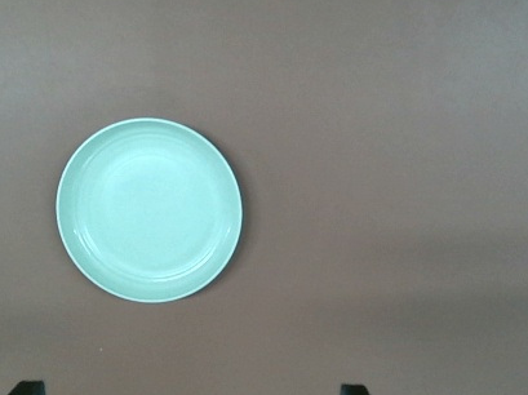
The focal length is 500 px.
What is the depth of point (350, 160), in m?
0.54
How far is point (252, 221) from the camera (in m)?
0.56
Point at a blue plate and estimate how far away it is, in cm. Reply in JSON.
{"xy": [147, 205], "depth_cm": 55.3}
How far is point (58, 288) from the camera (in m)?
0.58
